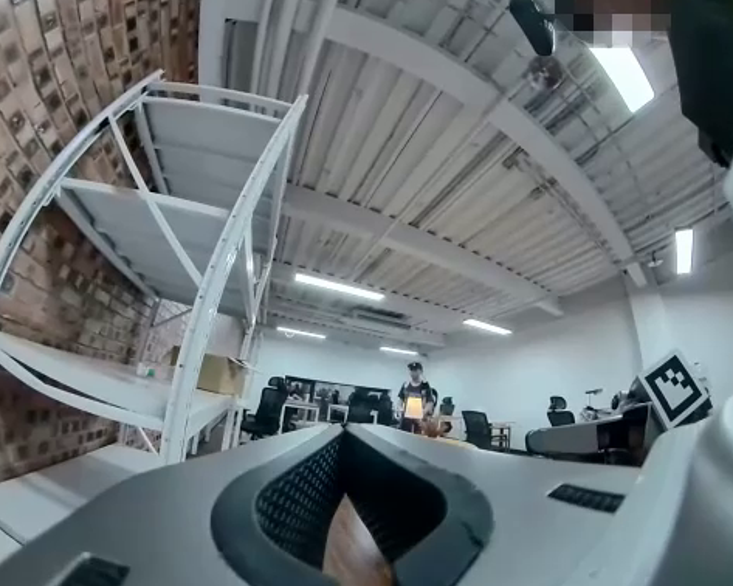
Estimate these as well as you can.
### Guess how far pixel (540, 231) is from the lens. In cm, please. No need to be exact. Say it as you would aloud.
two hundred forty-four centimetres

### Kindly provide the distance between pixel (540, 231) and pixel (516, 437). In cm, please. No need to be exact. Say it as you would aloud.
three hundred eighty-two centimetres

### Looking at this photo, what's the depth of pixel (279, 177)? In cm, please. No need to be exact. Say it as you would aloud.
eighty centimetres

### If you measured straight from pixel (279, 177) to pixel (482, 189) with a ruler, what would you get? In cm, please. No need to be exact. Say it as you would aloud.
one hundred ninety-nine centimetres

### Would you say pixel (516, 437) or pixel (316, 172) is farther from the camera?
pixel (516, 437)

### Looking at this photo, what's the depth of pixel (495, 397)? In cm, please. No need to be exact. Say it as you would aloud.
four hundred thirty-nine centimetres

